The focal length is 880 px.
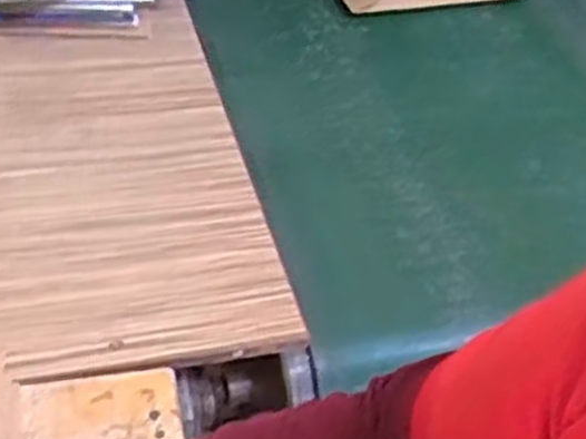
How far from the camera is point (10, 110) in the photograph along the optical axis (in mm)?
1067

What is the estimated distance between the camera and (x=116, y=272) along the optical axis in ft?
2.97

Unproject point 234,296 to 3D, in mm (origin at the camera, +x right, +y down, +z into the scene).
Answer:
(-60, 79, 895)

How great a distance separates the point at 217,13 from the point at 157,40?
145 mm

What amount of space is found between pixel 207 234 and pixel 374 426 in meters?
0.58

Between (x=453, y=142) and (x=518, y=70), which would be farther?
(x=518, y=70)

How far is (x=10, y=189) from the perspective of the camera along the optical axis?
3.194ft

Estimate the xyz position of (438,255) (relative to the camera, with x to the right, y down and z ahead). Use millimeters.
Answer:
(172, 43, 1049)

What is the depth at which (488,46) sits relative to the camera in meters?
1.42

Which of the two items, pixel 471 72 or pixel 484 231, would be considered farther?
pixel 471 72

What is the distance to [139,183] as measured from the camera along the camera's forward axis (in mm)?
1010

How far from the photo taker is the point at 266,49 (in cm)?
129.3

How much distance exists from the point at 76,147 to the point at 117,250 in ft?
0.56

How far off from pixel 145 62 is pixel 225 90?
0.367ft

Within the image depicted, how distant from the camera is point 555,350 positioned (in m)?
0.31

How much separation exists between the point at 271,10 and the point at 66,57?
39.2cm

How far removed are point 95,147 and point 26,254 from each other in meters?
0.18

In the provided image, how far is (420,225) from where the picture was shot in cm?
107.5

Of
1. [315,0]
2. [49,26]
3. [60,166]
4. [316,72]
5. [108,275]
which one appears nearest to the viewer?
[108,275]

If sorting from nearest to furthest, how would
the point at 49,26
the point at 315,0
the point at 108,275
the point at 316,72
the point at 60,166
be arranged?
the point at 108,275 → the point at 60,166 → the point at 49,26 → the point at 316,72 → the point at 315,0

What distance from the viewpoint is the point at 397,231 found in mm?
1062

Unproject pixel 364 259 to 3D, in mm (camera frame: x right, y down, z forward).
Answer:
(84, 46, 1030)
